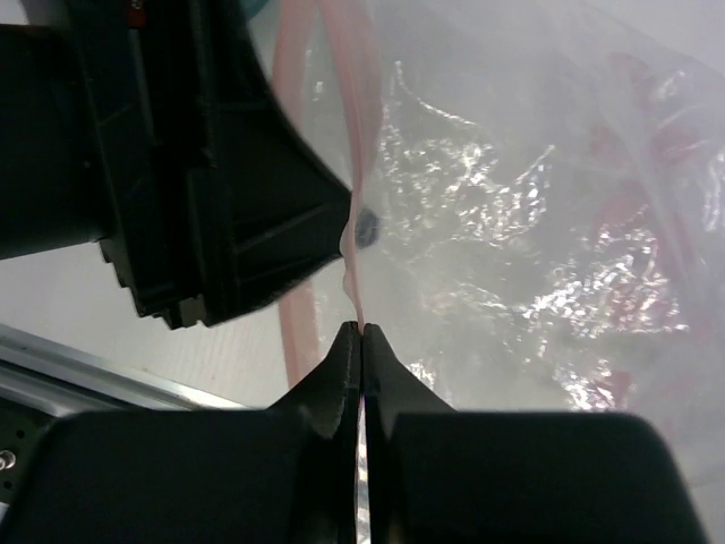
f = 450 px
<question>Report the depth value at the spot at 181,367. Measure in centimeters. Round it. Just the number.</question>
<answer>31</answer>
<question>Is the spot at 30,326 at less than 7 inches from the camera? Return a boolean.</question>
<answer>False</answer>
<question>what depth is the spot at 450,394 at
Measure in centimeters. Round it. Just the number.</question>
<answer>31</answer>
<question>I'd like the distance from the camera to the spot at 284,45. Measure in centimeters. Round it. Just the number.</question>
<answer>29</answer>
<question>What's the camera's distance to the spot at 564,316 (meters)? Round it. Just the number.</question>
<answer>0.30</answer>
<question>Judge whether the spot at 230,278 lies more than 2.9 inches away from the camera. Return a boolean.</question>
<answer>True</answer>
